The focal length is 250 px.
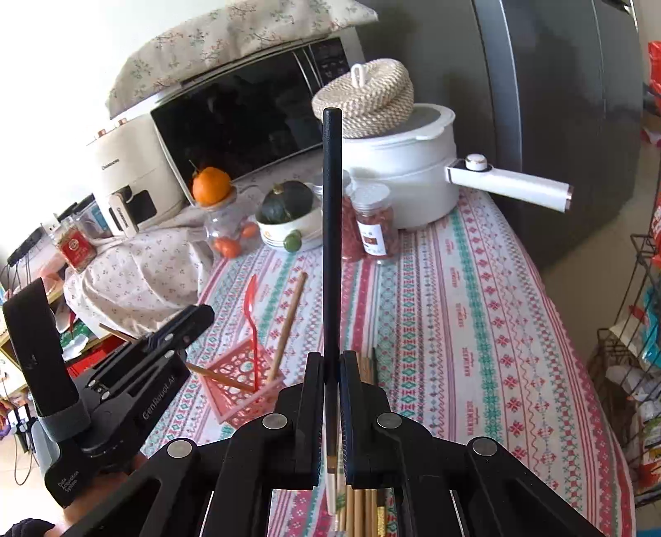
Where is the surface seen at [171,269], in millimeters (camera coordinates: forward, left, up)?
(715, 417, 20)

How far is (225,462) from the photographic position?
58mm

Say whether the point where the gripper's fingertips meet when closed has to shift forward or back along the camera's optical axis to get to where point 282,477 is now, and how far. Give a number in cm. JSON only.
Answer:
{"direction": "back", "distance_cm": 6.7}

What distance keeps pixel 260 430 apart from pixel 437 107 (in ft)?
1.94

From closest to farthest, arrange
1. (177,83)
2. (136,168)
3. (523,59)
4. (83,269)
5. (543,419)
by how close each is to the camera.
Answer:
(543,419) → (523,59) → (177,83) → (136,168) → (83,269)

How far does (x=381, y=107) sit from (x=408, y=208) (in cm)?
17.5

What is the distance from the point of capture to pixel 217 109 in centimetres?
55.3

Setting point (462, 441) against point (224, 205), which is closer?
point (462, 441)

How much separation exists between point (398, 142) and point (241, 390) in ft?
1.30

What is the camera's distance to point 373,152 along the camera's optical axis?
43.8 cm

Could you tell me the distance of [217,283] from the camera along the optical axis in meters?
0.59

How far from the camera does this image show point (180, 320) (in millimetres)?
205

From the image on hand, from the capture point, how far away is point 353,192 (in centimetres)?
45.1

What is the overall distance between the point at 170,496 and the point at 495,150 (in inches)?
27.44

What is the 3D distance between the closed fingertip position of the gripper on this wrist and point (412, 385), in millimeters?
233

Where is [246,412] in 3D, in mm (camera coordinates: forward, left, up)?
(256, 79, -125)

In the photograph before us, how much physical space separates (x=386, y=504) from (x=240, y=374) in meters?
0.21

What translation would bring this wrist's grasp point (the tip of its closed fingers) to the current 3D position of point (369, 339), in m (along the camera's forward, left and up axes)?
(0.265, -0.048, -0.045)

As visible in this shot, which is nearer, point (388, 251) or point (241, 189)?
point (388, 251)

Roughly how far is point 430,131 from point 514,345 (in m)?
0.32

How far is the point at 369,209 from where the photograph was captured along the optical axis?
1.399 feet

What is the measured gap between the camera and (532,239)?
62.3 cm

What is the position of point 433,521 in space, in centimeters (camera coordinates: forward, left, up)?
(4.2, -1.9, -4.6)

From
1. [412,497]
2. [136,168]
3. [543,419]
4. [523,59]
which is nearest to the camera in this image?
[412,497]

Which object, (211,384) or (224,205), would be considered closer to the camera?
(211,384)

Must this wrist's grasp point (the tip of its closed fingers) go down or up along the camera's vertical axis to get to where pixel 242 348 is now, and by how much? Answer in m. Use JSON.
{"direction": "down", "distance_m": 0.039}

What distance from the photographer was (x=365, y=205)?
1.387ft
